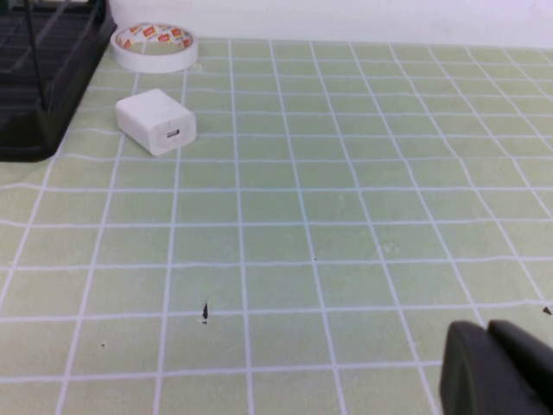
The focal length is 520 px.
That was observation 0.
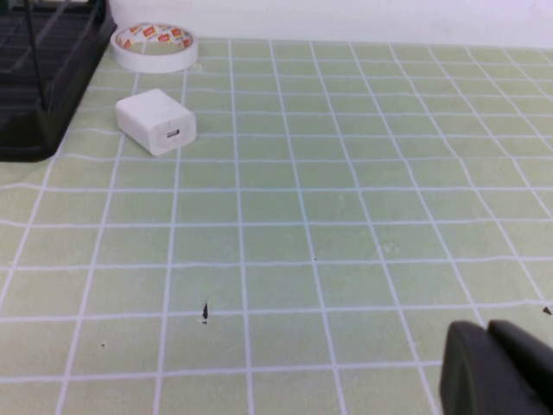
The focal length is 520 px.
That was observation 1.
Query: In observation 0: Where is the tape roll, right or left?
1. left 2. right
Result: 1.
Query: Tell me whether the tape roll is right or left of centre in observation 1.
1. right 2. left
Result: 2.
